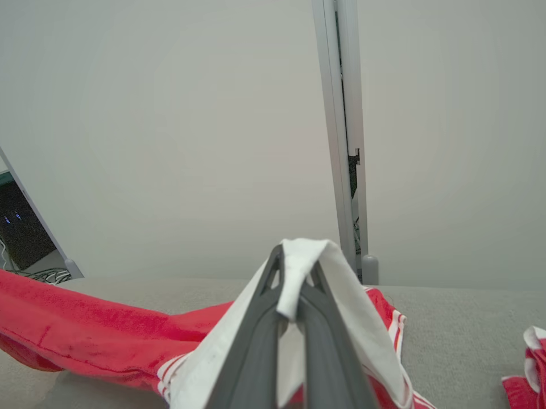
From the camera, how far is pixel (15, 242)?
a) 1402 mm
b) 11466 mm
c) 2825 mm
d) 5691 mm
a)
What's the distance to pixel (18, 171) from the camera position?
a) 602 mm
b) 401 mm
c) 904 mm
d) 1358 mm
c)
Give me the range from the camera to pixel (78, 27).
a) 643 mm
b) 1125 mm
a)
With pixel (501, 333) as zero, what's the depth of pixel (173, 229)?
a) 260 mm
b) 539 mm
b)
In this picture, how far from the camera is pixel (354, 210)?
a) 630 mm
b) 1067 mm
a)
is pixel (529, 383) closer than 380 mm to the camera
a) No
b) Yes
b)
